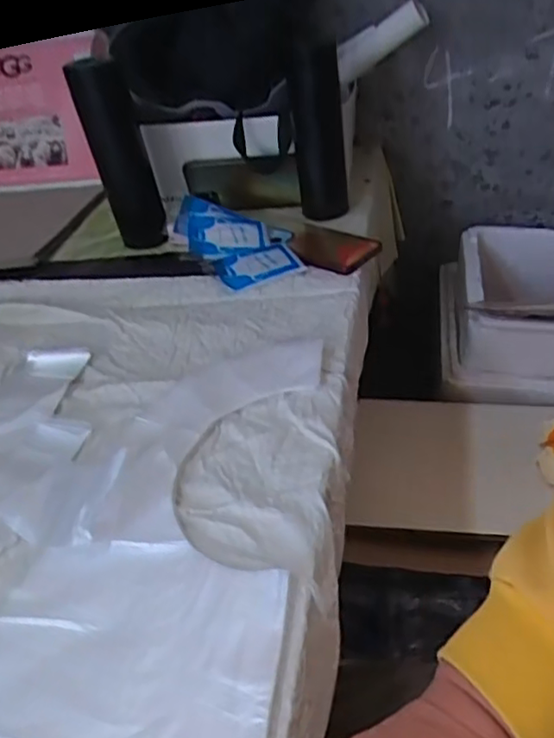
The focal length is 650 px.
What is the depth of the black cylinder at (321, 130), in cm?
83.1
